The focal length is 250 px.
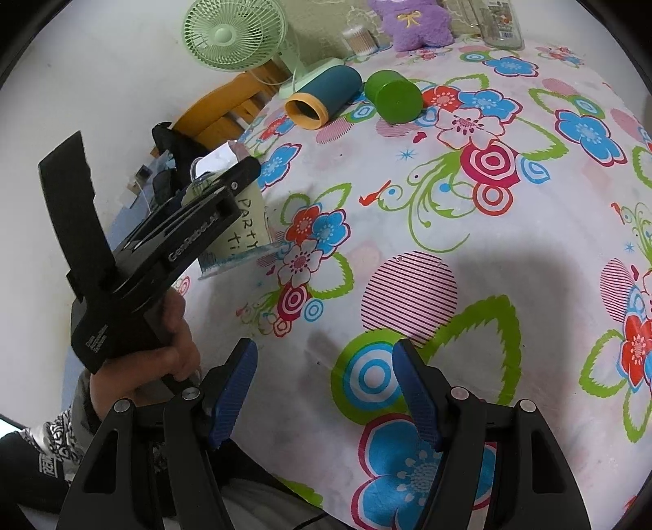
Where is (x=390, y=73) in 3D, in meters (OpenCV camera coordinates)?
(0.067, -0.208, 0.184)

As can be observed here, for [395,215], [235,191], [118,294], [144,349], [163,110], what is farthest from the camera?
[163,110]

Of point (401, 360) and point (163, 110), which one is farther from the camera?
point (163, 110)

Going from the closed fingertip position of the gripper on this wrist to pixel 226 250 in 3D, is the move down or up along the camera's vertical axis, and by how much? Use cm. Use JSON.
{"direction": "up", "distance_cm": 5.4}

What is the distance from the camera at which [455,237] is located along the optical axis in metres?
0.139

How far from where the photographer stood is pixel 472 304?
0.119 m

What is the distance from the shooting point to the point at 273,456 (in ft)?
0.453

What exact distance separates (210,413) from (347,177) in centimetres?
21.1

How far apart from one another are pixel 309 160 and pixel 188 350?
0.757 ft

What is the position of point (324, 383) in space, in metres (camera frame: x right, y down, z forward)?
(0.000, 0.064, 0.145)

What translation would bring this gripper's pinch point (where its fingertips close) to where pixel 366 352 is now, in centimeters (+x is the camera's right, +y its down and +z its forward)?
(2.4, 0.6, 1.1)

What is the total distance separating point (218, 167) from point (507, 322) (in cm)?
34.1

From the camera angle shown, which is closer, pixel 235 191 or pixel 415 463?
pixel 415 463

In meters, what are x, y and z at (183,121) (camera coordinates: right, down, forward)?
(-0.570, -0.637, 0.749)

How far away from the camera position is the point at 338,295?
168 mm

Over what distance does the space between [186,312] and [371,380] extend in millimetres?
239

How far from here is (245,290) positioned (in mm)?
222

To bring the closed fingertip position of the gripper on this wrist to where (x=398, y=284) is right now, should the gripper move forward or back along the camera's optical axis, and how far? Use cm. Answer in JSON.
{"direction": "forward", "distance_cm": 1.9}

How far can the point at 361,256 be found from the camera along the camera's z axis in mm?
171

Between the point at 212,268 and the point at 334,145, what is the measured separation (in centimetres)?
19.3

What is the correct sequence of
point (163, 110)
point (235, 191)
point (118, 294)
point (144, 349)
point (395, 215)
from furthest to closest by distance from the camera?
point (163, 110) > point (395, 215) > point (235, 191) > point (144, 349) > point (118, 294)

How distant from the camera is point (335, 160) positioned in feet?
0.776

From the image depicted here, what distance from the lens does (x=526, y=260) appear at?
0.109 meters

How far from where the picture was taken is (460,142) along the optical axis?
0.540ft

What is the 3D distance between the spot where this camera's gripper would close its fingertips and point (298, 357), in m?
0.042

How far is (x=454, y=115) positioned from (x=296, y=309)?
9.08 inches
